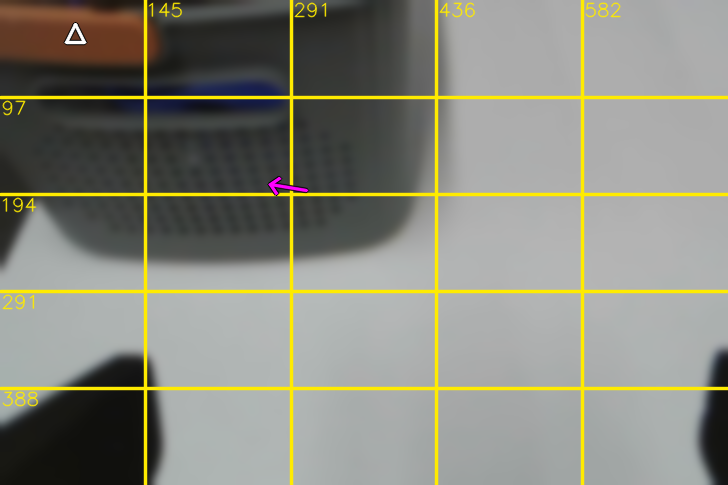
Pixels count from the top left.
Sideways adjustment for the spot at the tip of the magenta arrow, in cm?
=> left 8.7 centimetres
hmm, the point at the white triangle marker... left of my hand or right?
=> left
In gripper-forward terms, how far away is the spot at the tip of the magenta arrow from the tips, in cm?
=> 26.7 centimetres
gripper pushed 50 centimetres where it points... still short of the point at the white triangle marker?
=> no
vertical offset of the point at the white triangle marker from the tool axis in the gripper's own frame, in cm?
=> up 4.4 centimetres
